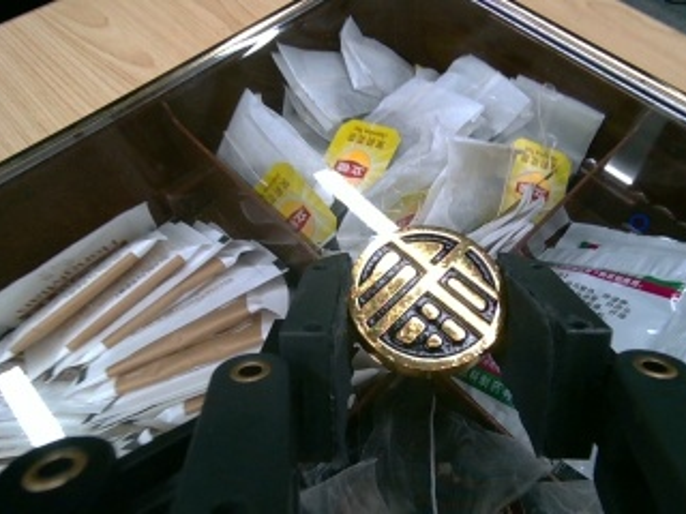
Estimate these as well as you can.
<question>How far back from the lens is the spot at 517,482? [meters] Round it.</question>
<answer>About 0.10m</answer>
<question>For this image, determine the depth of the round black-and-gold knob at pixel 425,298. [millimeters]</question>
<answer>About 91mm</answer>
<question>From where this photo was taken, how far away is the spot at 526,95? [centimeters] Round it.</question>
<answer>About 18cm</answer>
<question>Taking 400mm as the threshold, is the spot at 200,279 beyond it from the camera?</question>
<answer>No</answer>
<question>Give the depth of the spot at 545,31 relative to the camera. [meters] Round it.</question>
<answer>About 0.17m</answer>
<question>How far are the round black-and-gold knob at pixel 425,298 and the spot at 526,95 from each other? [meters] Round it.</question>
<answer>About 0.13m</answer>
